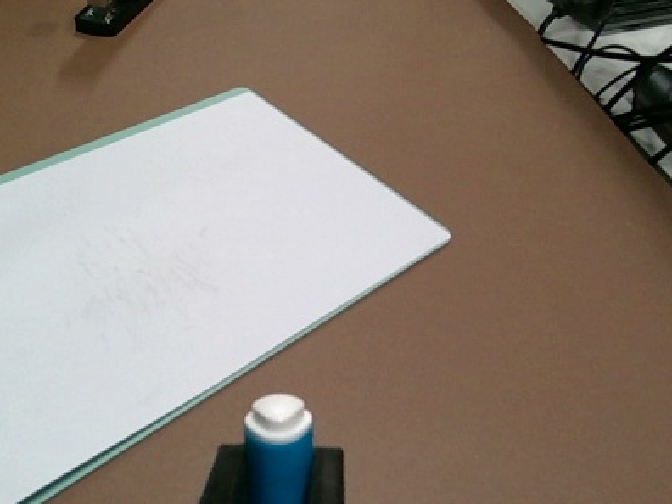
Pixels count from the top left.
How far into the scene is the spot at (462,253), counting from the camera (centimetres)? Roughly is fine. Answer: 40 cm
Out of the spot at (548,319) and the spot at (187,117), which one is the farther away? Answer: the spot at (187,117)
Give a pixel on the blue marker, and its distance along the optical axis in centimetres. Answer: (279,494), 15 cm
